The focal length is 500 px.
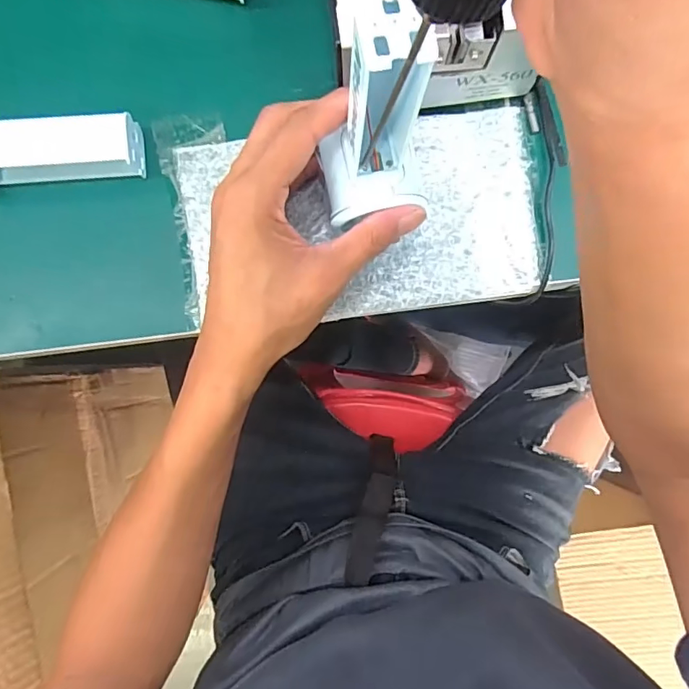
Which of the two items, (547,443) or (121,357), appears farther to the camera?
(121,357)

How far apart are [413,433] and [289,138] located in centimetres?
43.0

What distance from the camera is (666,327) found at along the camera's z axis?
0.168m

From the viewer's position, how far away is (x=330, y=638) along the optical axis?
344 mm

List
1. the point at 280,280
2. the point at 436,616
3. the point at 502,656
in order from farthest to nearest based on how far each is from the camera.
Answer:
1. the point at 436,616
2. the point at 502,656
3. the point at 280,280

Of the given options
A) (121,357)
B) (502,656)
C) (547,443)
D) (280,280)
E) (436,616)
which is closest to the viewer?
(280,280)

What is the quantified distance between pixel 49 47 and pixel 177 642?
2.004 feet

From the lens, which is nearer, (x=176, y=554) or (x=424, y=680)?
(x=424, y=680)

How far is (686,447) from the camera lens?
0.218 metres

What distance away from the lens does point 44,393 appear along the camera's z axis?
0.588 metres

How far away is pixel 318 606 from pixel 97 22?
66.5cm

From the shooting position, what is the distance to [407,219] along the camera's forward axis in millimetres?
270

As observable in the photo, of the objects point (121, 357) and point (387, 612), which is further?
point (121, 357)

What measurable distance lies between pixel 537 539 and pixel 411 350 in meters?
0.421

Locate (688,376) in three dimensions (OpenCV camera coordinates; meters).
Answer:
(0.133, 0.012, 0.181)

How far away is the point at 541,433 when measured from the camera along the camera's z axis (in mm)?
520

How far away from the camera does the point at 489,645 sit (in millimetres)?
305

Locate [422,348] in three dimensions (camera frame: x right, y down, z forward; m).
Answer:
(0.148, 0.009, 0.908)

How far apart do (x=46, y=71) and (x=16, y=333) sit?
0.402 m

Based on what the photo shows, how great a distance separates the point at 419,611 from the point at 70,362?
50.3 centimetres

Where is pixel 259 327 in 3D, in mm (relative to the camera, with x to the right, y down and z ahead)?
(-43, -9, 264)

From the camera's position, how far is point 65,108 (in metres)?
0.615

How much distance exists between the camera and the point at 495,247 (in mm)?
316
